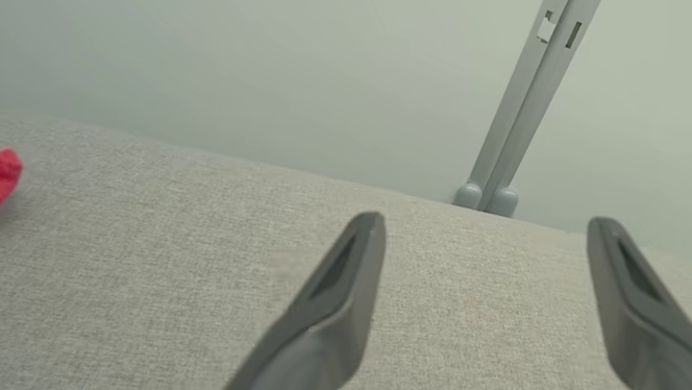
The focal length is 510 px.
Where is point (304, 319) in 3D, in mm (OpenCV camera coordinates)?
(-6, 20, 86)

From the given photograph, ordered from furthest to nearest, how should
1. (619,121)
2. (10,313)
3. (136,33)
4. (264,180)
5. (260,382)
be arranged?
(619,121) > (136,33) > (264,180) > (10,313) > (260,382)

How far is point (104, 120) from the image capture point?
0.570 m

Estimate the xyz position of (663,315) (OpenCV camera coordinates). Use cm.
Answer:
(5.1, 2.0, 7.4)

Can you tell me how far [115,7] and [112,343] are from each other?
1.242ft

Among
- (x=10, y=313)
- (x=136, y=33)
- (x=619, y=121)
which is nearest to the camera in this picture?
(x=10, y=313)

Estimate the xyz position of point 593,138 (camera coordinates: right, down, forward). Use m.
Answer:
(0.341, -0.081, 0.656)

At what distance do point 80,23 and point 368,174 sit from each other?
322 mm

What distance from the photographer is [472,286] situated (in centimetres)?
30.7

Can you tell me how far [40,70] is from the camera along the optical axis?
534 mm

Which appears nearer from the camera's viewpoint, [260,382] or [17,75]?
[260,382]

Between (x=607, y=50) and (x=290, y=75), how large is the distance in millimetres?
387

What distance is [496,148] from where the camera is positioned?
0.658 metres

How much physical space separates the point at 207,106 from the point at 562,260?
39.4 cm

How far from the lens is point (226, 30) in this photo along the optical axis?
532 mm

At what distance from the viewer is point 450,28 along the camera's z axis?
21.84 inches

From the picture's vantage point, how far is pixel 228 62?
1.800 feet

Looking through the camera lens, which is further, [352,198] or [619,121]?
[619,121]

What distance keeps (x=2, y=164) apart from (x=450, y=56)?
44.0cm

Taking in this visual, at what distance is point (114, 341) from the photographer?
0.744ft

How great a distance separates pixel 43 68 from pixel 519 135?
51.3cm

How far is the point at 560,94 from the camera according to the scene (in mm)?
625

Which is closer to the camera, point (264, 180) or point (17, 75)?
point (264, 180)
